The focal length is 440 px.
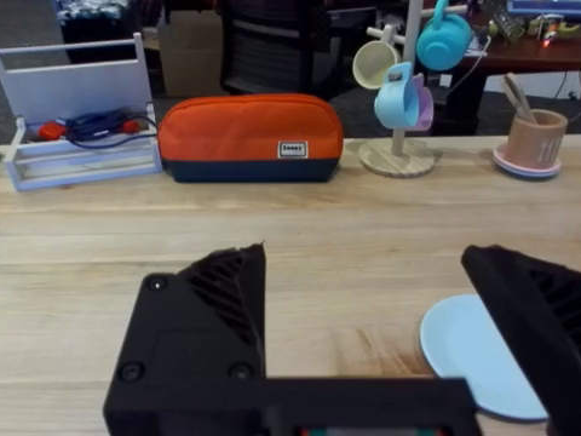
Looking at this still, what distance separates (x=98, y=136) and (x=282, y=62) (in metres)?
1.49

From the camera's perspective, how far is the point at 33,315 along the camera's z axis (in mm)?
378

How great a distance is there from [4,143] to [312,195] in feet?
8.81

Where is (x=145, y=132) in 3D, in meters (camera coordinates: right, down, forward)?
(-0.194, -0.114, 0.582)

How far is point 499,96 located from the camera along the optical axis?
3.15m

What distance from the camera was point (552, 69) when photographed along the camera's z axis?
134.5cm

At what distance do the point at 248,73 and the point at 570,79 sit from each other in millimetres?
2302

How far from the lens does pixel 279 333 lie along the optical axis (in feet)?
1.21

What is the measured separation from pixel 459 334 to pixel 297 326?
0.13 metres

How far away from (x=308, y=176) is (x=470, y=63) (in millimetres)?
1038

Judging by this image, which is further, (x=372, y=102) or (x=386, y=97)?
(x=372, y=102)

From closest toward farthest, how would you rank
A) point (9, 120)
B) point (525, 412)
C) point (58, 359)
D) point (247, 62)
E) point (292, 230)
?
1. point (525, 412)
2. point (58, 359)
3. point (292, 230)
4. point (247, 62)
5. point (9, 120)

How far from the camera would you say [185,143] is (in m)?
0.54

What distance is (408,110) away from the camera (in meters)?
0.53

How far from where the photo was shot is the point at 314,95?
1951 millimetres

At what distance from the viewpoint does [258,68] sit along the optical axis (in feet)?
6.52

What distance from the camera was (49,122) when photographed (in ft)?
1.95

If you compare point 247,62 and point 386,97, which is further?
point 247,62

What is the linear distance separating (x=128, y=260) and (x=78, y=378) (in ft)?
0.45

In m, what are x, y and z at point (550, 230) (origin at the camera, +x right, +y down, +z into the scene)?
(0.280, 0.014, 0.494)

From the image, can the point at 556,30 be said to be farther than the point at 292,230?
Yes

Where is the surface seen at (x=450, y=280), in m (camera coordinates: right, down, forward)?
(0.151, 0.059, 0.427)

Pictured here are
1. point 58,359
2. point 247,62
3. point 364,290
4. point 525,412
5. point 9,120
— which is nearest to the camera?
point 525,412
